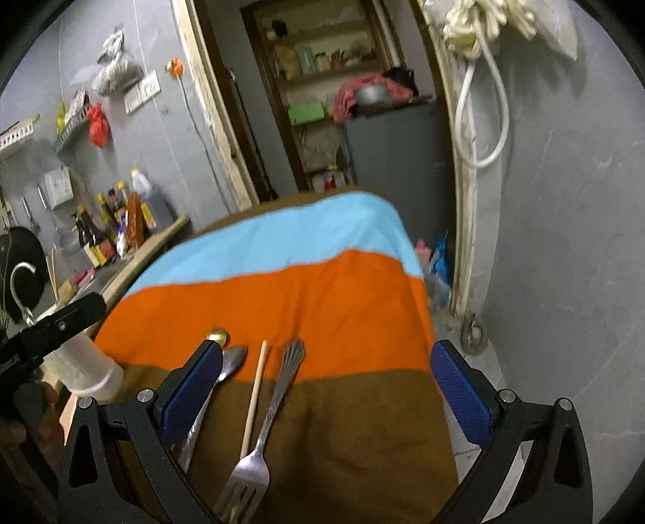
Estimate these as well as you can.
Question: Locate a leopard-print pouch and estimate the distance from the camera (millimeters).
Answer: not visible

Question: Where along the depth axis is the spot at [173, 221], counting from the camera? (in millimeters)
Answer: ~752 mm

Question: I want to know how far the spot at [322, 174] is from the camera. (in millimeters)
Answer: ~1892 mm

